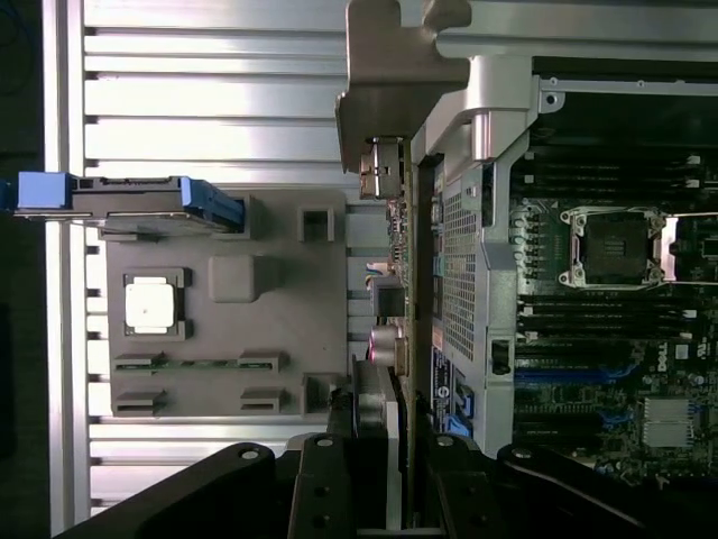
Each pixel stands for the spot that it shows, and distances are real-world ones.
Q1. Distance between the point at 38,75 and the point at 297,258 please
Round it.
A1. Best guess: 1.34m.

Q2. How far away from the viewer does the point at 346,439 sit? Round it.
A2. It's 0.11m away.

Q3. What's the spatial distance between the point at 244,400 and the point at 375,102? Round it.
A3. About 0.34m, straight-line.

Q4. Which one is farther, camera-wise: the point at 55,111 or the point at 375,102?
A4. The farther one is the point at 55,111.

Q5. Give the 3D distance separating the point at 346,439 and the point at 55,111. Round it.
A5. approx 0.44m

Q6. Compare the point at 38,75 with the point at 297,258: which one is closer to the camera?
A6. The point at 297,258 sits closer.

